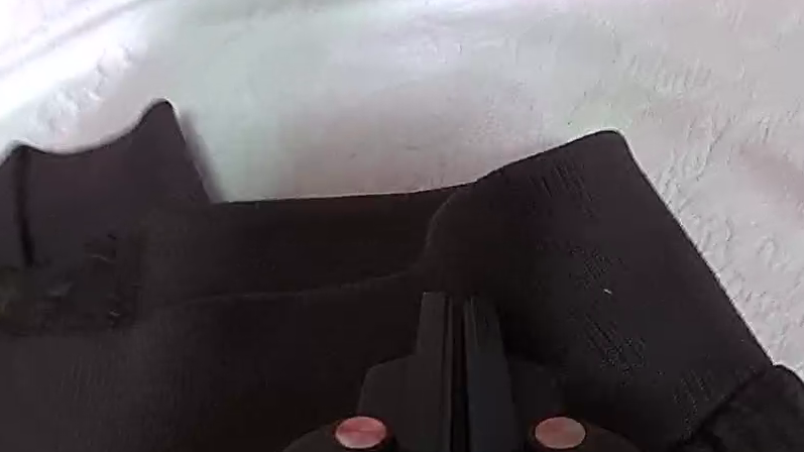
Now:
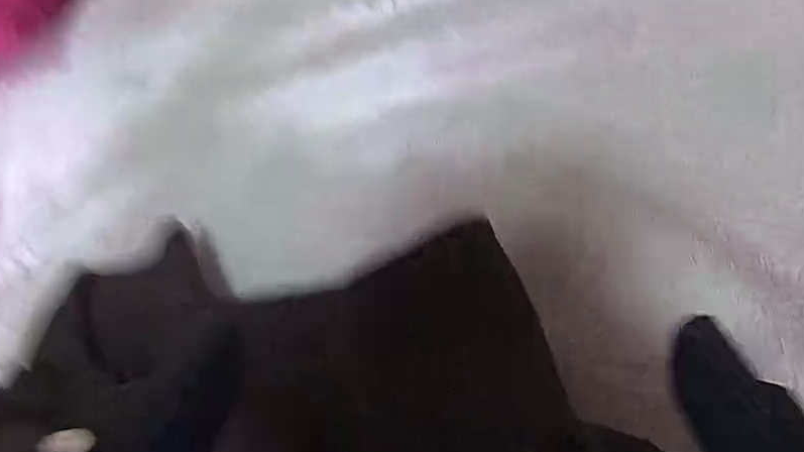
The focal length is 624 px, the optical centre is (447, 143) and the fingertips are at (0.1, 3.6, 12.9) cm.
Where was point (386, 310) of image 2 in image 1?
[501, 216]
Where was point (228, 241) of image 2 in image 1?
[214, 133]
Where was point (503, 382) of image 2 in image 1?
[671, 316]
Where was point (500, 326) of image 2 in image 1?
[653, 251]
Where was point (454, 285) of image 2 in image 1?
[589, 196]
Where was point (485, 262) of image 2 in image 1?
[624, 177]
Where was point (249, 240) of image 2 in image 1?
[243, 135]
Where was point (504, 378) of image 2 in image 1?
[671, 312]
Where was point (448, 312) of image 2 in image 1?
[586, 230]
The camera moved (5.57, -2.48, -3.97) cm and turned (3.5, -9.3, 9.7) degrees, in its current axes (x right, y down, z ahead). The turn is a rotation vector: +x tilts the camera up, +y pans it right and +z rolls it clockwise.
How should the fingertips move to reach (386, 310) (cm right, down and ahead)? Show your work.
Match in image 1: (501, 216)
Lens distortion: small
Without the rotation = (501, 216) rotated by (-3.5, 9.3, -9.7) degrees = (621, 238)
Shift in x = 621 − 386 = 235 px
Pixels from centre = 621 − 447 = 174 px
Depth = (focal length × move right − pixels from centre × move ahead) / shift = (624 × 5.57 − 174 × (-3.97)) / 235 = (3475.68 − (-690.78)) / 235 = 4166.46 / 235 = 17.7 cm
Right of the camera ≈ -1.8 cm
Down from the camera ≈ 4.9 cm
Offset = (right, down, depth) − fingertips = (-1.8, 4.9, 17.7) − (0.1, 3.6, 12.9) = (-1.9, 1.3, 4.8) cm
Would closing now pinch that exact spot? no
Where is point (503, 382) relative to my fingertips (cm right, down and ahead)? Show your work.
Match in image 1: (671, 316)
Lens distortion: significant, but it mostly cancels in the depth
Without the rotation = (671, 316) rotated by (-3.5, 9.3, -9.7) degrees = (832, 320)
Shift in x = 832 − 503 = 329 px
Pixels from centre = 832 − 447 = 385 px
Depth = (focal length × move right − pixels from centre × move ahead) / shift = (624 × 5.57 − 385 × (-3.97)) / 329 = (3475.68 − (-1528.45)) / 329 = 5004.13 / 329 = 15.2 cm
Right of the camera ≈ 1.4 cm
Down from the camera ≈ 6.1 cm
Offset = (right, down, depth) − fingertips = (1.4, 6.1, 15.2) − (0.1, 3.6, 12.9) = (1.3, 2.5, 2.3) cm
Would closing now pinch that exact spot? no
